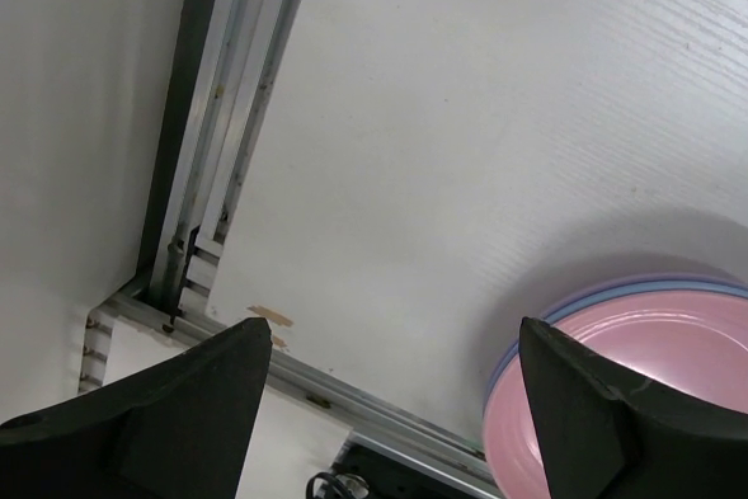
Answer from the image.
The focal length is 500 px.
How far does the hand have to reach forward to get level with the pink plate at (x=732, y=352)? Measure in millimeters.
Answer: About 57 mm.
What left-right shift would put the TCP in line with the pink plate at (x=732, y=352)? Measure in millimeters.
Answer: Right by 187 mm.
